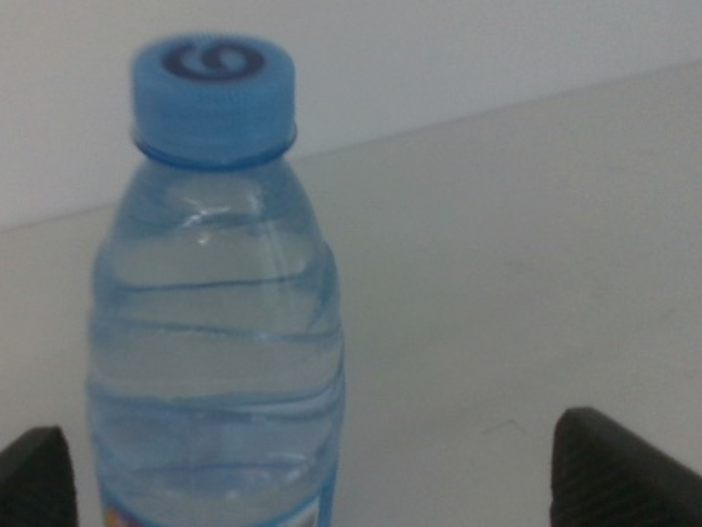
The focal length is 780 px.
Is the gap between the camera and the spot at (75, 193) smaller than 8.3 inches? no
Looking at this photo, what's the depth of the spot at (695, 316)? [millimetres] 405 millimetres
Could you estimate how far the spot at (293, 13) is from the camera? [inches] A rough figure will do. 17 inches
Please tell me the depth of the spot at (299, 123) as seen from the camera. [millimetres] 460 millimetres
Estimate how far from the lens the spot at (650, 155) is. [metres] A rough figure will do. 0.56 metres
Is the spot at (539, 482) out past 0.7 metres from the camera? no
